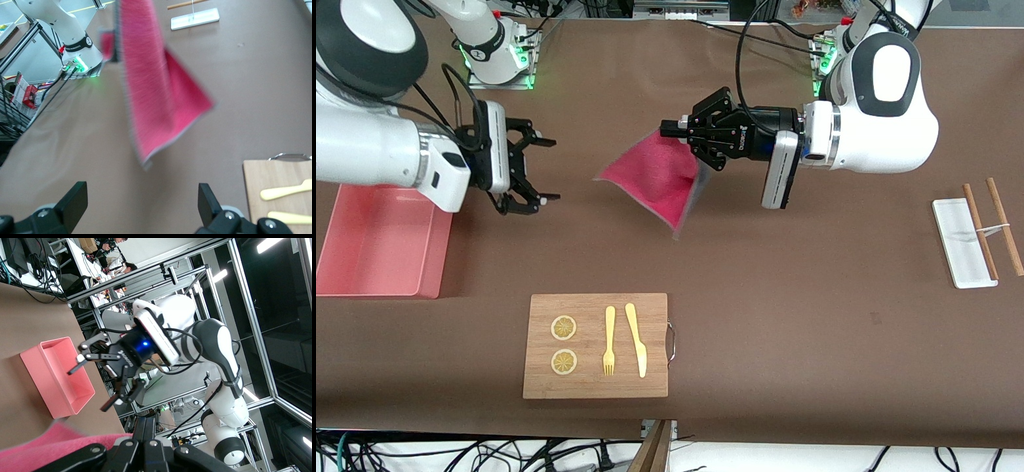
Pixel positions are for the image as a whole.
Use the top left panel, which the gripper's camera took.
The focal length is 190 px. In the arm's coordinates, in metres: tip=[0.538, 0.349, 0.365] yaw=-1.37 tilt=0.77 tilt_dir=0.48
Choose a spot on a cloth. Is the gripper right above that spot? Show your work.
Cloth: pixel (156, 97)
Going straight down, the gripper lands at: (191, 227)
Error right in the image ≈ 0.008 m (measured in the arm's xy plane; from this camera angle, the point appears left of the landing spot)
Error up in the image ≈ 0.115 m
Image right, in the arm's axes = (cos(yaw), sin(yaw)) = (cos(-1.37), sin(-1.37)) = (0.199, -0.980)
Image up, in the arm's axes = (-sin(yaw), cos(yaw)) = (0.980, 0.199)
Move = error right * image right + error up * image up = 0.008 * (0.199, -0.980) + 0.115 * (0.980, 0.199) = (0.114, 0.015) m
Target = tip + move = (0.538, 0.349) + (0.114, 0.015) = (0.652, 0.364) m
Length of the move = sqrt(0.114^2 + 0.015^2) = 0.115 m
Lined up (within 0.02 m)? 0.115 >= 0.02, so no
